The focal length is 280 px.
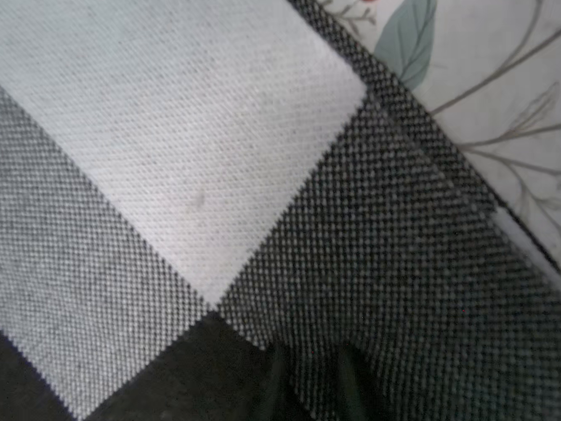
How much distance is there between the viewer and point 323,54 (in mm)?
84

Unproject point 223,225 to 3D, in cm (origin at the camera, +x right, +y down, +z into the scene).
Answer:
(-1.8, 0.4, 9.4)

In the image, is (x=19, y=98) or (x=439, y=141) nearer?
(x=439, y=141)

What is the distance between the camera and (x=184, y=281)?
99mm

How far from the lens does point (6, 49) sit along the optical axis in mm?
103

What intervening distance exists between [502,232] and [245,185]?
0.080 meters

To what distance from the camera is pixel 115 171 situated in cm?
9.7

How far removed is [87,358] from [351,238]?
100mm

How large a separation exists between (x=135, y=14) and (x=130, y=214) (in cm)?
5.7

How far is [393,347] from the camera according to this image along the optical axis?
0.090 meters

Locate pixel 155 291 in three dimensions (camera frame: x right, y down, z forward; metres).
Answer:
(-0.040, 0.025, 0.101)

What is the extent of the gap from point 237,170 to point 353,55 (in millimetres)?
48

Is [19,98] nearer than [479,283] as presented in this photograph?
No

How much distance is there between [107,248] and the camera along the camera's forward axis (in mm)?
102

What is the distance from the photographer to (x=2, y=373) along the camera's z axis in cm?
12.0

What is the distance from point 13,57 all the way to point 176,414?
0.125 meters

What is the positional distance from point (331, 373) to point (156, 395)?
2.44 inches

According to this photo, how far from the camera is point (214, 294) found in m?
0.098

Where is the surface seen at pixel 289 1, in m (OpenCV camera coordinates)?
(0.003, -0.059, 0.083)

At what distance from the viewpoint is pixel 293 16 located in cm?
8.3
